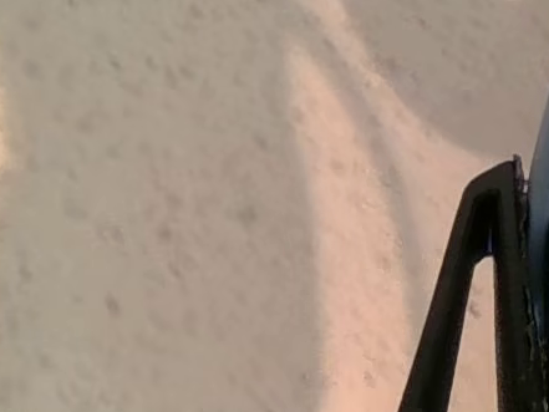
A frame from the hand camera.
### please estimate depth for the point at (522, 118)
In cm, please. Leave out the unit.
26.4

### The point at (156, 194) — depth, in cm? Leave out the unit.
23.4

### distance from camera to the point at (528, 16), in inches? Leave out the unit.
10.0

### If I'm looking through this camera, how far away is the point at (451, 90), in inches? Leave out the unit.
10.0

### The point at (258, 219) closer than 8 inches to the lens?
no

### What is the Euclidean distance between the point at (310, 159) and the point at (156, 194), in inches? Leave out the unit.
1.8

